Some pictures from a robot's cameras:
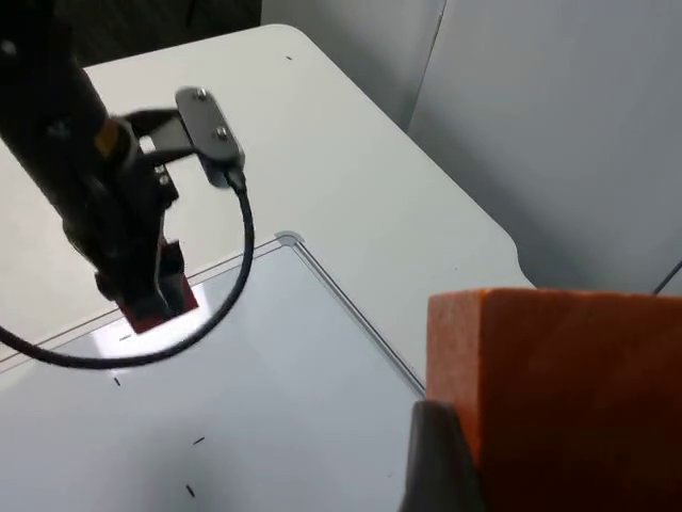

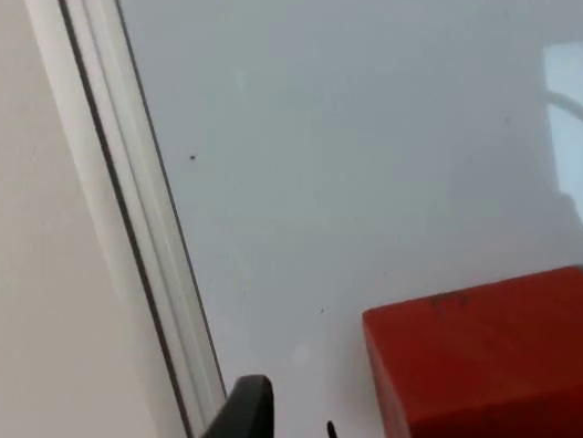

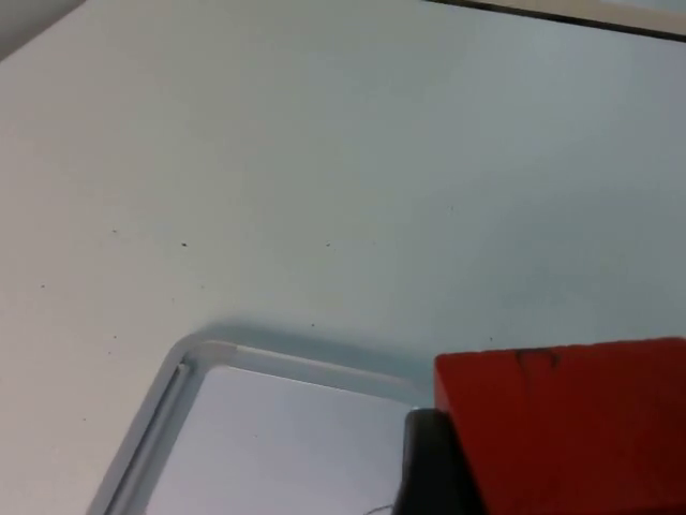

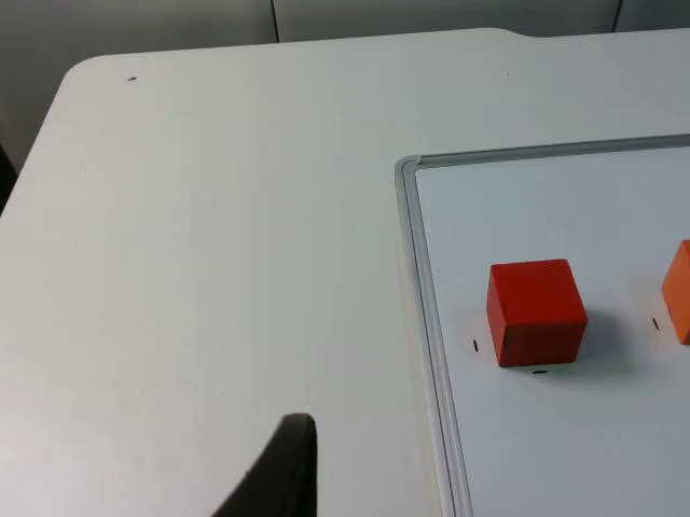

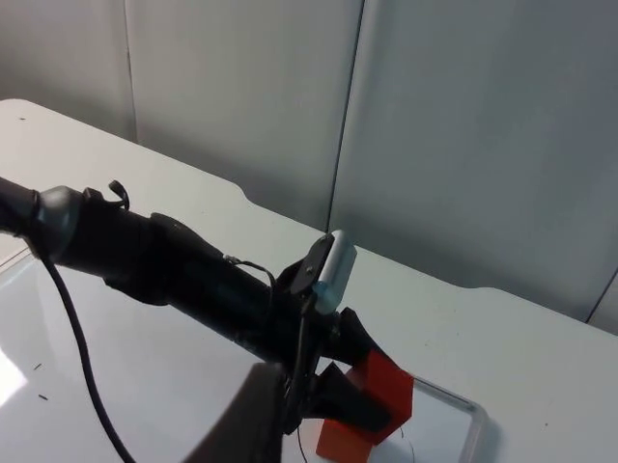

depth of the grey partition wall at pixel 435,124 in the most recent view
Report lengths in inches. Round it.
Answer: Around 30 in.
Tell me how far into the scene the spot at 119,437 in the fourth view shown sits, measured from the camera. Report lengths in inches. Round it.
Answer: The depth is 17 in.
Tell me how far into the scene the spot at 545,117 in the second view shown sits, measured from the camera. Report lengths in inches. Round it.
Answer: I'd say 6 in.
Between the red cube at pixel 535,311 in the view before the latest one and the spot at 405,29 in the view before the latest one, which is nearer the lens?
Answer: The red cube at pixel 535,311 in the view before the latest one is nearer the lens.
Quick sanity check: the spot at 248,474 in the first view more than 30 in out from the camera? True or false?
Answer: False
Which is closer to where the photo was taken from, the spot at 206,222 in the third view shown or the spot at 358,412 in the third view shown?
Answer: It looks like the spot at 358,412 in the third view shown is nearer.
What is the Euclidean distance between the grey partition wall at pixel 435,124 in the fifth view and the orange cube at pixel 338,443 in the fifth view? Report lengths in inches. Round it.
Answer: Approximately 17 in.
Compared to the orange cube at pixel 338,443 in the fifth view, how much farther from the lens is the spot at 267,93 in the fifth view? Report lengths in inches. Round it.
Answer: Approximately 13 in.
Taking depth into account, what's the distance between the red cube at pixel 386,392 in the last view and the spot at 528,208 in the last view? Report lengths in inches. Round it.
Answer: Roughly 15 in.
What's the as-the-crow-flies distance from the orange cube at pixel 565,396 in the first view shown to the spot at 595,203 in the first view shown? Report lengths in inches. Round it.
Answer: Around 26 in.
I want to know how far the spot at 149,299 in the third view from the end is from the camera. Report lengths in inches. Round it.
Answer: The depth is 12 in.
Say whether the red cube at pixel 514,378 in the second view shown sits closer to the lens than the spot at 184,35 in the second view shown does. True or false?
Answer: True
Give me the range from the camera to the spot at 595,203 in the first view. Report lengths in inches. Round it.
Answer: 28 in or so.
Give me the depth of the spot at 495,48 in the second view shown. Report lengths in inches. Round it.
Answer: About 6 in from the camera.
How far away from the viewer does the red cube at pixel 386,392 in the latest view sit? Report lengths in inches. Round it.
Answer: 19 in from the camera.
